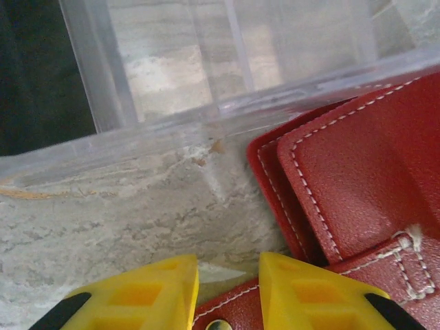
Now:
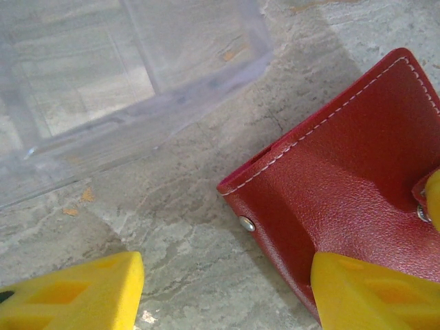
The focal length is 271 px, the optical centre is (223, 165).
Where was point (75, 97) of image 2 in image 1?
[218, 45]
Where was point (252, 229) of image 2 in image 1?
moved
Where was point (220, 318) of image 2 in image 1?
hidden
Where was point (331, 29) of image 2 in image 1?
out of view
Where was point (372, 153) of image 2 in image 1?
out of view
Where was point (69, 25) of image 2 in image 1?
out of view
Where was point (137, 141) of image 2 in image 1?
[272, 97]
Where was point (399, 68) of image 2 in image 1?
out of view
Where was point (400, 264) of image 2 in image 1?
out of view
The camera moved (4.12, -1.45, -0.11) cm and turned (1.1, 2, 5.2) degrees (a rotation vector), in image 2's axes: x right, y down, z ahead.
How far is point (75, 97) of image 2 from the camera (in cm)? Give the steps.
Match in image 1: (218, 45)
Lens distortion: small
With the camera's turn undone = (218, 45) rotated by (-1.1, -2, -5.2) degrees = (198, 52)
Parallax in x = 198 − 75 = 123 px
Pixels from centre = 198 − 223 = -25 px
Depth = (focal length × move right − pixels from centre × move ahead) / parallax = (271 × 4.12 − (-25) × (-0.11)) / 123 = (1116.52 − 2.75) / 123 = 1113.77 / 123 = 9.1 cm
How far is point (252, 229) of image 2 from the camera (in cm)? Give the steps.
Match in image 1: it moved, so can't triangulate
Estimated depth ≈ 9.1 cm
